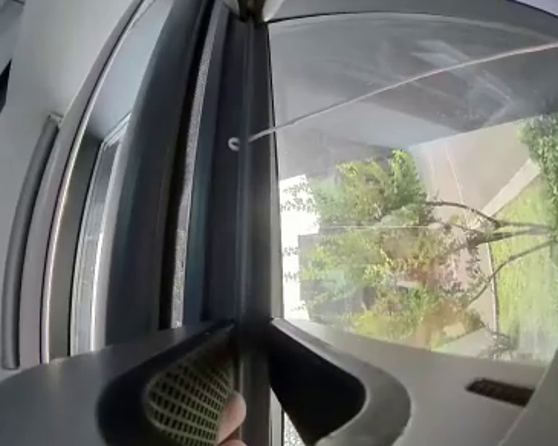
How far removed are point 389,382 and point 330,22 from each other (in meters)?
0.432

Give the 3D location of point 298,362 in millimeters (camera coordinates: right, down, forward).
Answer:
(8, 54, 83)

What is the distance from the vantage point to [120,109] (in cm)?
51.0

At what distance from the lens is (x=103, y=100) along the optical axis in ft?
1.536

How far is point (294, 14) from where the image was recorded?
0.280 metres

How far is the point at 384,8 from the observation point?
26.1cm

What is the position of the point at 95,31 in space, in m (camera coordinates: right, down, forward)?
(-0.371, -0.393, 0.295)

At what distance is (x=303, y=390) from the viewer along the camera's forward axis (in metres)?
0.079

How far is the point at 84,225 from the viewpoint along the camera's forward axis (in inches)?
22.30

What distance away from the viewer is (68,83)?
39.8 centimetres

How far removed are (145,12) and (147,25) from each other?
0.025 m

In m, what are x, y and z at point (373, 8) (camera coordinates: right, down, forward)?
(0.156, -0.329, 0.263)

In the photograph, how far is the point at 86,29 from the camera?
0.931ft

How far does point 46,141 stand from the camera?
46.4 cm
